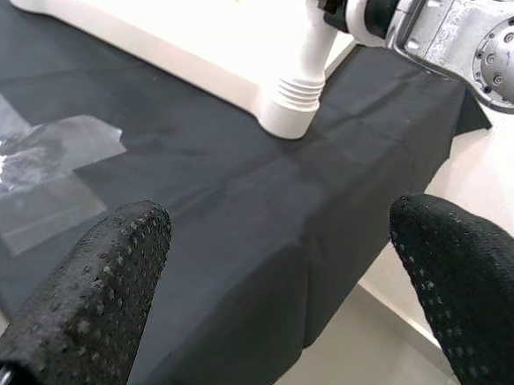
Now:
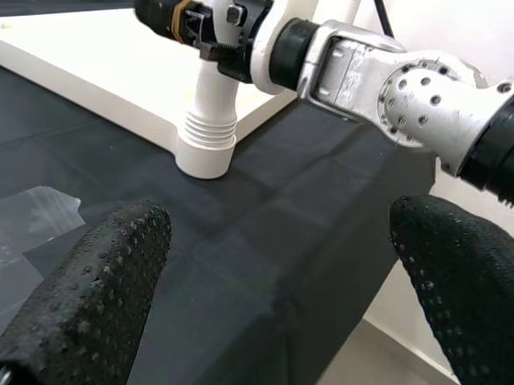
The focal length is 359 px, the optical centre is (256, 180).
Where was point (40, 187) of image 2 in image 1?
[83, 116]
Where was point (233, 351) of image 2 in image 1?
[263, 271]
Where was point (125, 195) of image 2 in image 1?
[162, 131]
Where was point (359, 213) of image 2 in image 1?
[382, 170]
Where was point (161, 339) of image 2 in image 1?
[198, 254]
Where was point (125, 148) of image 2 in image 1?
[161, 90]
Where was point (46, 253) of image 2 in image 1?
[92, 172]
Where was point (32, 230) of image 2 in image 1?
[78, 151]
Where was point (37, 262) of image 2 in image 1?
[85, 179]
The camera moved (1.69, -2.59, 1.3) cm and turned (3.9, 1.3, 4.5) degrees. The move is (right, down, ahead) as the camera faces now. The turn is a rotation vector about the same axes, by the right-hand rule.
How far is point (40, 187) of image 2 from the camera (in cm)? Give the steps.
Same point in image 1: (83, 116)
Lens distortion: small
Without the rotation = (83, 116) rotated by (-3.9, -1.3, -4.5) degrees = (71, 154)
Shift in y = 154 - 187 = -33 px
Pixels from centre = 154 - 180 = -26 px
Depth = (focal length * move down - pixels from centre * move ahead) / shift = (359 * (-2.59) - (-26) * 1.3) / (-33) = (-929.81 - (-33.8)) / (-33) = -896.01 / (-33) = 27.2 cm
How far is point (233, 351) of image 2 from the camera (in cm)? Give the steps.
Same point in image 1: (263, 271)
Lens distortion: small
Without the rotation = (263, 271) rotated by (-3.9, -1.3, -4.5) degrees = (263, 297)
Shift in y = 297 - 351 = -54 px
Pixels from centre = 297 - 180 = 117 px
Depth = (focal length * move down - pixels from centre * move ahead) / shift = (359 * (-2.59) - 117 * 1.3) / (-54) = (-929.81 - 152.1) / (-54) = -1081.91 / (-54) = 20.0 cm
